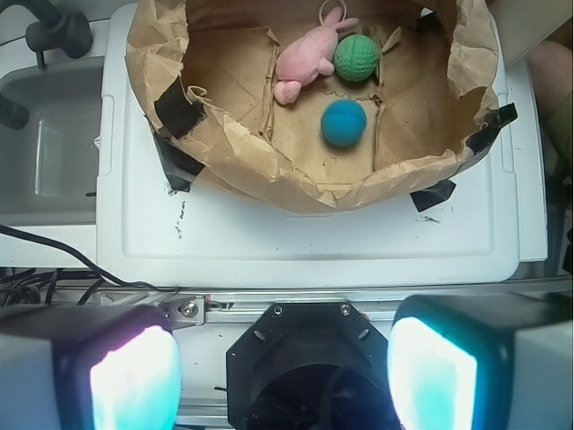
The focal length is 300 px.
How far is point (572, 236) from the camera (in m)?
0.274
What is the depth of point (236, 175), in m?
0.173
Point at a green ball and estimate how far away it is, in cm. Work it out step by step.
Location: (356, 58)
Edge pixels: (356, 33), (356, 81)
Size in the image = 81 − 33 = 48 px
Real size ≈ 4.1 cm
Distance = focal length × real size ÷ size in the image = 300 × 4.1 ÷ 48 = 25.6 cm
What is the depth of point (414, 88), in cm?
28.6
